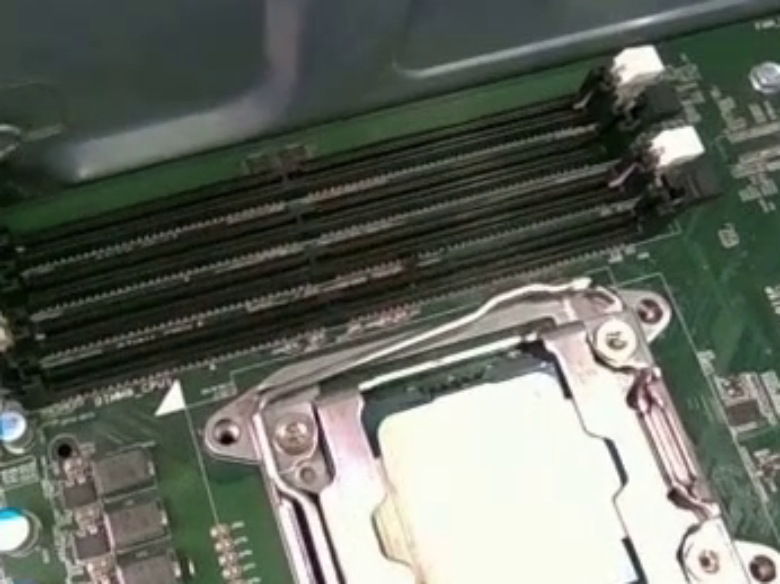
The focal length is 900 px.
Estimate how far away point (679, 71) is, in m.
0.21
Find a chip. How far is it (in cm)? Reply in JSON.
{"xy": [127, 470], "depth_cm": 17.2}
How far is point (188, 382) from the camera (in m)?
0.18
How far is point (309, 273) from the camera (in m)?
0.19
